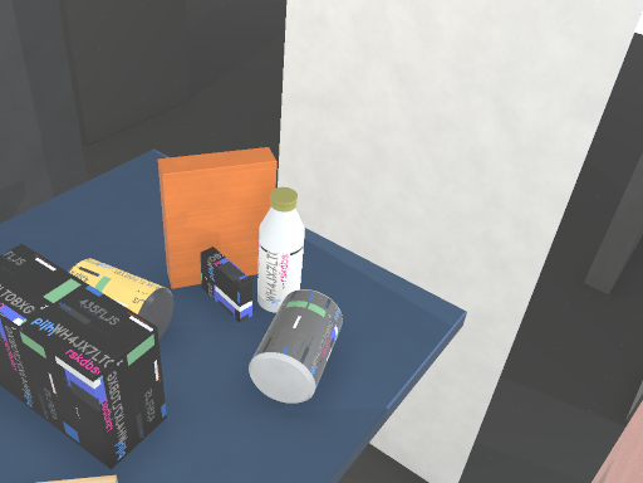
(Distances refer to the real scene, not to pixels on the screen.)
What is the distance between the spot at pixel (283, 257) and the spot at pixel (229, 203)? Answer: 9.3 cm
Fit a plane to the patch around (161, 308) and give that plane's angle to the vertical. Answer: 0°
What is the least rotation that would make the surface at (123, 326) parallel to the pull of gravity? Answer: 90°
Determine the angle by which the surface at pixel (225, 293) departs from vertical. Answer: 0°
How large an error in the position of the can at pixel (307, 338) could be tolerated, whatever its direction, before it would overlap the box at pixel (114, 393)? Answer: 9.0 cm
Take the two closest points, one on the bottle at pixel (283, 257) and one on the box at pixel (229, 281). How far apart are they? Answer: 1.9 cm
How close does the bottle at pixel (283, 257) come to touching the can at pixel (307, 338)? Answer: 2.3 cm
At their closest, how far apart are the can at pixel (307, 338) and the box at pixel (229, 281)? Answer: 4.0 cm
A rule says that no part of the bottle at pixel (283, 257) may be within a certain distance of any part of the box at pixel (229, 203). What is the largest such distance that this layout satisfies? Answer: 2.3 cm
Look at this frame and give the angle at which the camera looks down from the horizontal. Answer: 38°
